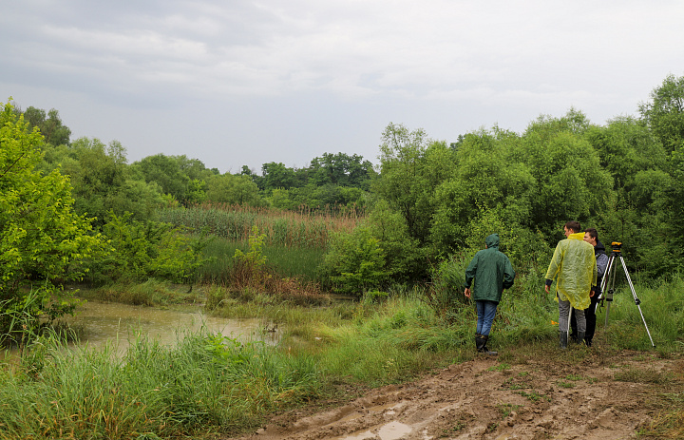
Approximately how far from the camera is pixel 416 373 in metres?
6.25

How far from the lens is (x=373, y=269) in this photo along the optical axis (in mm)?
15148

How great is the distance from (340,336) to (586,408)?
4.98 metres

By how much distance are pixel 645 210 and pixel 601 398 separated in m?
17.7

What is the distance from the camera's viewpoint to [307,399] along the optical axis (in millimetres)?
5344

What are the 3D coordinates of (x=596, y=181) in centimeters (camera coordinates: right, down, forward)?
(961, -144, 1791)

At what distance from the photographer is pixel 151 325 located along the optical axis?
1100 cm

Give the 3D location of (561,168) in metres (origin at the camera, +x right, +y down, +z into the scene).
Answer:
(7.81, -1.82, 16.81)

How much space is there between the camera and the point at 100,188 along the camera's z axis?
15.4 m

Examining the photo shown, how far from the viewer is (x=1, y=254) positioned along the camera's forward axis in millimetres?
7965

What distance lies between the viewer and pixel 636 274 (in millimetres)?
13344

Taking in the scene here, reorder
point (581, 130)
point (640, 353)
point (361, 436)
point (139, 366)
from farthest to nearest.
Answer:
1. point (581, 130)
2. point (640, 353)
3. point (139, 366)
4. point (361, 436)

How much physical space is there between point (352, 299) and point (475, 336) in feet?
27.0

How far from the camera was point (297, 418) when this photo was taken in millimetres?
4734

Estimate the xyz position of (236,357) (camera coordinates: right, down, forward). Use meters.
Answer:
(-1.27, 1.65, 5.67)

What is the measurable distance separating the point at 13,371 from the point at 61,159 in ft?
89.2

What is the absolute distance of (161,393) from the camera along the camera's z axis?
14.8ft

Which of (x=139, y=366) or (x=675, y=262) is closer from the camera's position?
(x=139, y=366)

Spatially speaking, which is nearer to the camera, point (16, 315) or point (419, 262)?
point (16, 315)

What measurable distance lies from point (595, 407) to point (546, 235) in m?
12.5

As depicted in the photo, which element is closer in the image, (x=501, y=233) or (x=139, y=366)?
(x=139, y=366)

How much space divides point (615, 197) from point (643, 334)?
35.7 feet

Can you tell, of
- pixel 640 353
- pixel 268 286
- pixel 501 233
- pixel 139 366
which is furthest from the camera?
pixel 268 286
